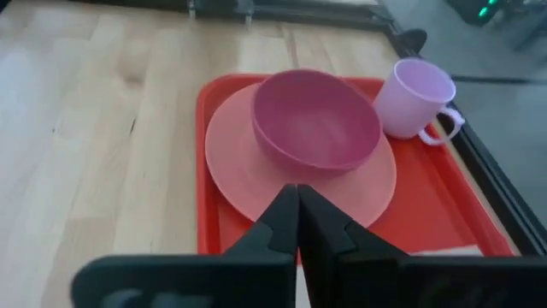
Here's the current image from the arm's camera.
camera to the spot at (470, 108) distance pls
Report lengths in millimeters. 2181 millimeters
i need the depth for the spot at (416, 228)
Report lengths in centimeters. 33.6 centimeters
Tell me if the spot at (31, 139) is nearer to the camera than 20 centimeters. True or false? False
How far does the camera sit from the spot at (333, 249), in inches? 2.5 inches
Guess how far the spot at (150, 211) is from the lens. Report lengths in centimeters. 29.5 centimeters
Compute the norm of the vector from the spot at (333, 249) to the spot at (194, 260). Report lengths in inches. 1.5 inches
